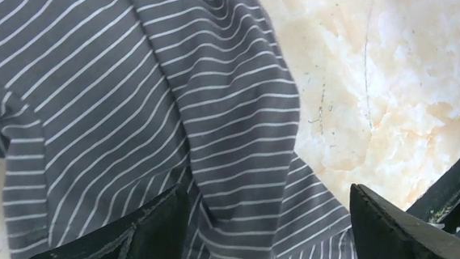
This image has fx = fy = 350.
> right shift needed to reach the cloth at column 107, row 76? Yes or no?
no
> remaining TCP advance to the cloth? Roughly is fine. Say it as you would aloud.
three centimetres
